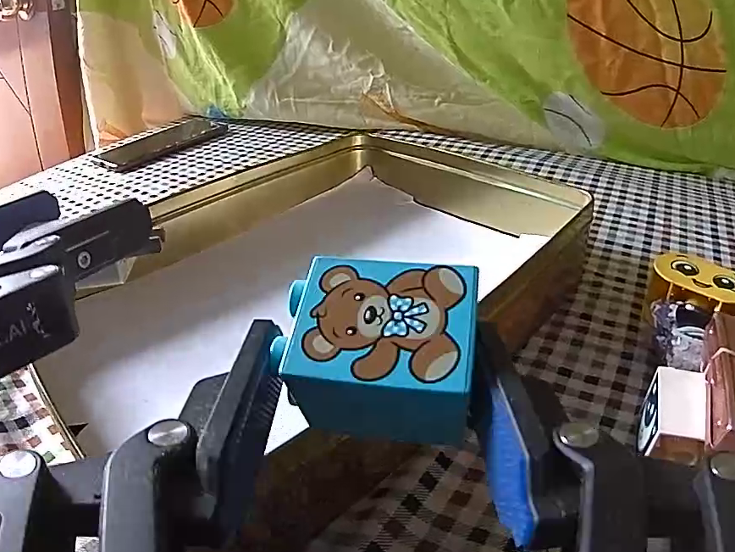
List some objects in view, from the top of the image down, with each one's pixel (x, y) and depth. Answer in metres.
black smartphone: [131, 153]; 0.534 m
clear plastic wrapper: [679, 327]; 0.203 m
small white box: [672, 426]; 0.148 m

